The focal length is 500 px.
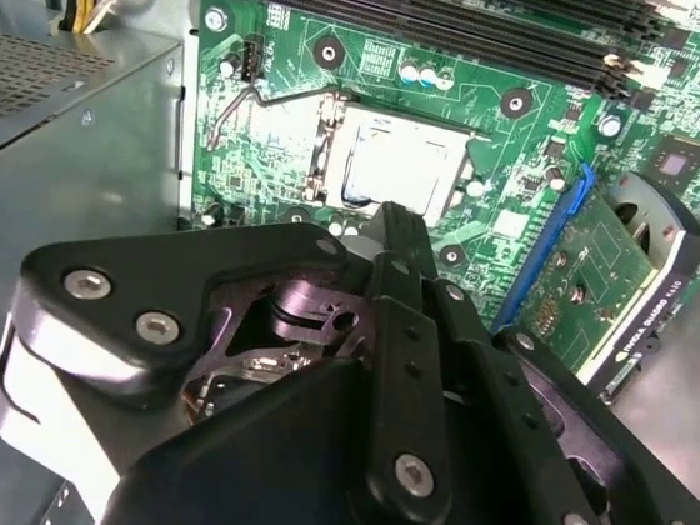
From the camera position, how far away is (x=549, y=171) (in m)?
0.206

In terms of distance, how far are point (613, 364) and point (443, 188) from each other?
9.5 cm

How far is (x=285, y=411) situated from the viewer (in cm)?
7.3

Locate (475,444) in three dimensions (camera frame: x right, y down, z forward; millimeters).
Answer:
(22, 31, 84)

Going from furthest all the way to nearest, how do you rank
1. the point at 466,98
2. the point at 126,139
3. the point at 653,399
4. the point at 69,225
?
1. the point at 653,399
2. the point at 466,98
3. the point at 126,139
4. the point at 69,225

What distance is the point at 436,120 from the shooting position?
0.658 ft

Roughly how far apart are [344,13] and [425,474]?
16.2 centimetres

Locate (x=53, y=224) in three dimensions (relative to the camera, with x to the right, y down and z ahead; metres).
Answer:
(-0.083, -0.011, 0.138)

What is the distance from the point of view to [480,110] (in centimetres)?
19.7

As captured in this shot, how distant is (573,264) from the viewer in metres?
0.195

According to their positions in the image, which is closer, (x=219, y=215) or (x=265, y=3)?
(x=265, y=3)

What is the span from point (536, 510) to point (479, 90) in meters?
0.164

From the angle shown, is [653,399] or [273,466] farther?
[653,399]

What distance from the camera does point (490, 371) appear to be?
0.093 metres

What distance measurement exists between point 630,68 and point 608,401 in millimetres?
189

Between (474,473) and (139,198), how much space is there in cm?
16.6

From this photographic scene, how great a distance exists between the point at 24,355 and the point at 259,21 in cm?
15.5

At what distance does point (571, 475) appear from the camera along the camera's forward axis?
75mm

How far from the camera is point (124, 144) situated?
0.172 m

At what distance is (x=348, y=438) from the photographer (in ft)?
0.242

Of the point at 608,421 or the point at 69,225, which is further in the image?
the point at 69,225

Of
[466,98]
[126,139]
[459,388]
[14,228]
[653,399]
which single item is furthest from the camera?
[653,399]

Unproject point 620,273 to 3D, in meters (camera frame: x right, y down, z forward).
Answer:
(0.091, 0.004, 0.164)
